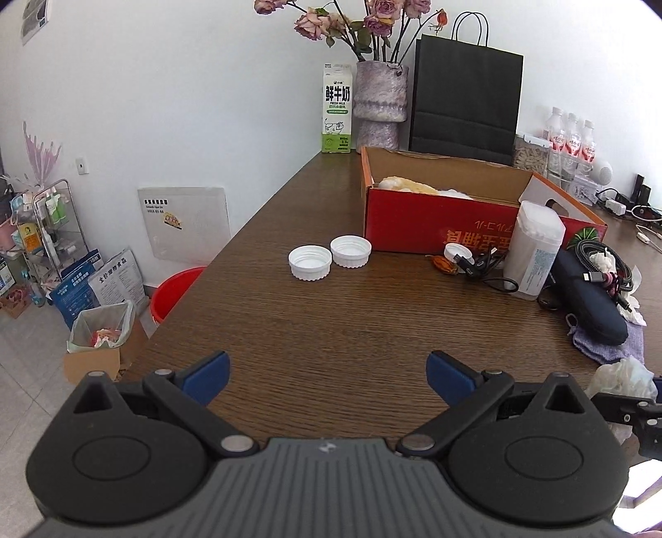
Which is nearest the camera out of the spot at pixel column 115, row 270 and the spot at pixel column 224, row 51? the spot at pixel column 224, row 51
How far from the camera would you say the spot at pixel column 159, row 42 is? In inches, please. 27.5 in
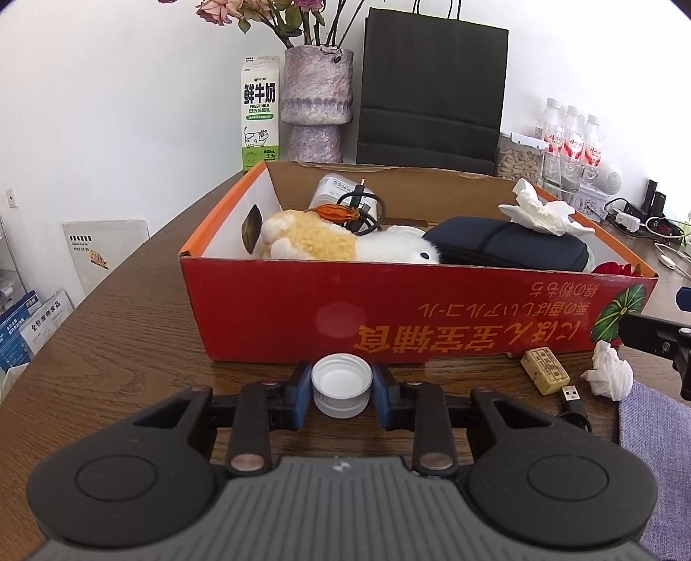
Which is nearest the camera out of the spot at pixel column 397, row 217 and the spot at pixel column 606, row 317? the spot at pixel column 606, row 317
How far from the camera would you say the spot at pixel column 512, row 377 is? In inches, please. 7.1 in
